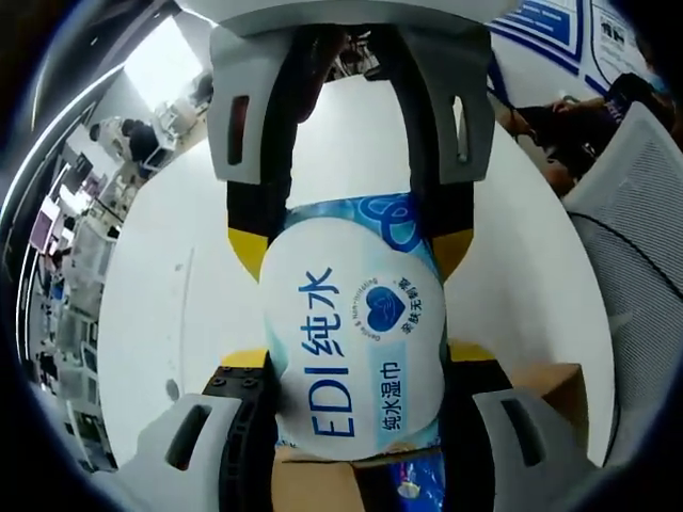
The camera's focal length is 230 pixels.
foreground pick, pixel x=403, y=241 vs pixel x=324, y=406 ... Pixel x=324, y=406
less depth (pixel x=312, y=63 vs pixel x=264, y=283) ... Pixel x=312, y=63
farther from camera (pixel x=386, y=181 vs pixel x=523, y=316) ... Pixel x=386, y=181
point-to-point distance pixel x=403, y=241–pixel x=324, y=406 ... 0.074 m
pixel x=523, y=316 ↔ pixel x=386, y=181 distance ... 0.223 m
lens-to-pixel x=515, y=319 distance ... 0.168 m
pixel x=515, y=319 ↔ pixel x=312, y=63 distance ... 0.246 m
